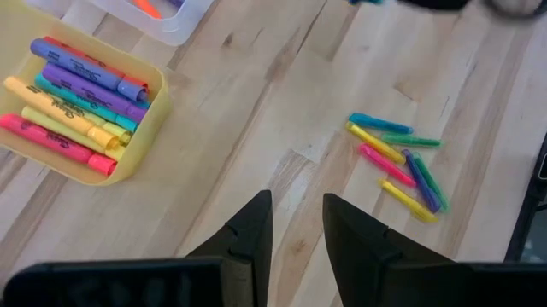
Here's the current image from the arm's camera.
Prompt: Which way should the camera pan to bring the purple marker at <90, 71> to the middle of the frame: right or left? Format: JSON
Response: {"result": "left"}

Prompt: Does a rightward nudge carry the yellow marker at <377, 144> toward the centre or away from the centre of the image? Format: JSON
Response: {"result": "away from the centre"}

Prompt: Suppose a tracker confused the two and placed the yellow marker at <377, 144> at the purple marker at <90, 71>'s location. In the image, is its error toward the left or right? Format: JSON
Response: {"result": "left"}

